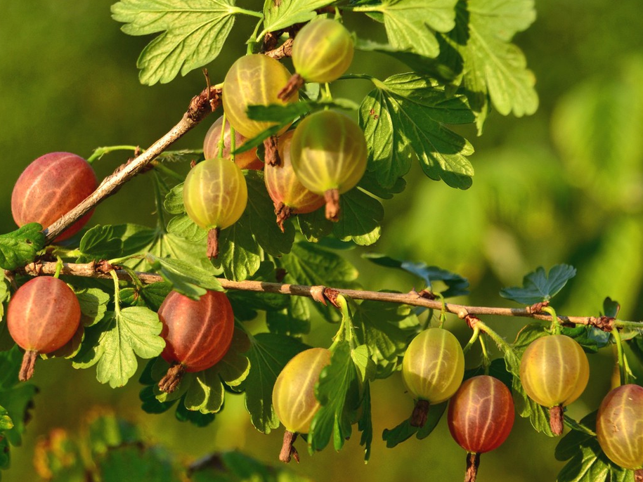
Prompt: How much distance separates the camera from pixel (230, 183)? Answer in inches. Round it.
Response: 9

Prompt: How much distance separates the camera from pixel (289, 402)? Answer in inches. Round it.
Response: 9

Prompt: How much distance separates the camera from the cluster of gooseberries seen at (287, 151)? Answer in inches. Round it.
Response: 9

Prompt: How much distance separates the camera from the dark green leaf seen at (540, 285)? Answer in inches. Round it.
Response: 11

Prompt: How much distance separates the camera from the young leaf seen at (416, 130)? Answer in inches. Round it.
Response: 10

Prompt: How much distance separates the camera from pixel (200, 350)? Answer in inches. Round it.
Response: 9

